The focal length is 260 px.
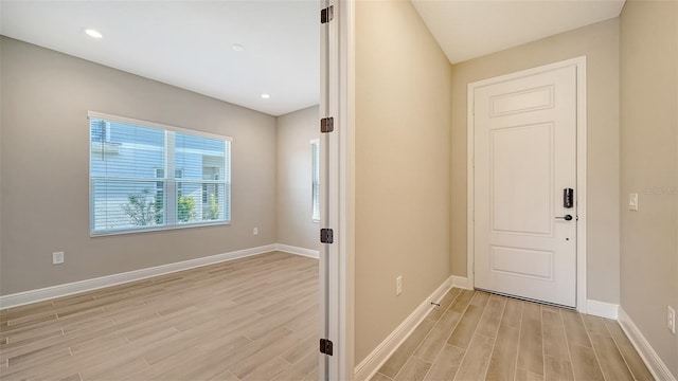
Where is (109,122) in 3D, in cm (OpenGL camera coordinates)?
(-289, 86, -334)

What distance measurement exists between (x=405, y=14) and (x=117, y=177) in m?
3.81

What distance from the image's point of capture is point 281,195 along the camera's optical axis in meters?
5.36

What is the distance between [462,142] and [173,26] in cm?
328

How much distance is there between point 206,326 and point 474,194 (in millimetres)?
3078

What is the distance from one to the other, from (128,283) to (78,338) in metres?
1.37

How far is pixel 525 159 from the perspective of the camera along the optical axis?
9.12ft

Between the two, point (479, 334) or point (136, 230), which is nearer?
point (479, 334)

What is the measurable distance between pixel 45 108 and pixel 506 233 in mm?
5204

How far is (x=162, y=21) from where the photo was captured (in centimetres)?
246

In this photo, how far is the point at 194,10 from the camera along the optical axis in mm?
2322

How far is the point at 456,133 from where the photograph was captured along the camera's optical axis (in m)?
3.22

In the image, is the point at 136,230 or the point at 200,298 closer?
the point at 200,298

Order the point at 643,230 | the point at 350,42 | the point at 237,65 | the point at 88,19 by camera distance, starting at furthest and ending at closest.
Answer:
the point at 237,65 > the point at 88,19 > the point at 643,230 > the point at 350,42

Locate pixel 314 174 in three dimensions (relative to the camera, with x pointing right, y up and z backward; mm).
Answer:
(-460, 303, -4891)

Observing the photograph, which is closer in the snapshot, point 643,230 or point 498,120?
point 643,230

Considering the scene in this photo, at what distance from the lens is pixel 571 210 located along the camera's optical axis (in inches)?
101

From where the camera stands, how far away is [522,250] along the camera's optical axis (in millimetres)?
2816

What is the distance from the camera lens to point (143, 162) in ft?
12.0

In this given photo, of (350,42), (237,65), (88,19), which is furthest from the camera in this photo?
(237,65)

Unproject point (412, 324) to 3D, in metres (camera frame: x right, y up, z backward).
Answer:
(0.61, -1.12, -2.21)

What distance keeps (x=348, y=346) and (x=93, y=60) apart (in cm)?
418

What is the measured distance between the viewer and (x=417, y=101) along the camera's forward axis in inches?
94.2
